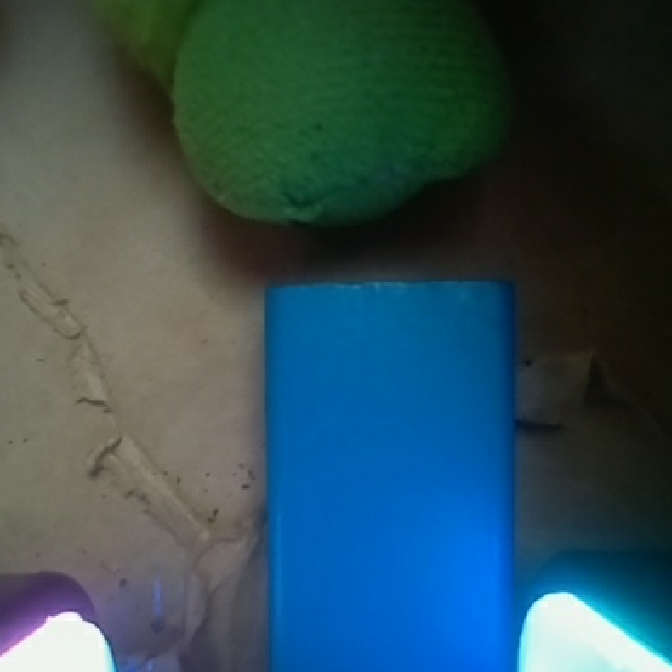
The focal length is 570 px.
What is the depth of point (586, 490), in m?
0.090
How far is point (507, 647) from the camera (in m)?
0.073
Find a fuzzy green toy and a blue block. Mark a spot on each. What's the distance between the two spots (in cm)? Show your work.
Fuzzy green toy: at (322, 106), depth ~ 6.3 cm
Blue block: at (390, 376), depth ~ 7.2 cm
Gap across the image ~ 3.2 cm
Depth gap = 7.2 - 6.3 = 0.9 cm
Total distance = sqrt(gap across the image**2 + depth gap**2) = sqrt(3.2**2 + 0.9**2) = 3.3 cm
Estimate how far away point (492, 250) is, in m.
0.092
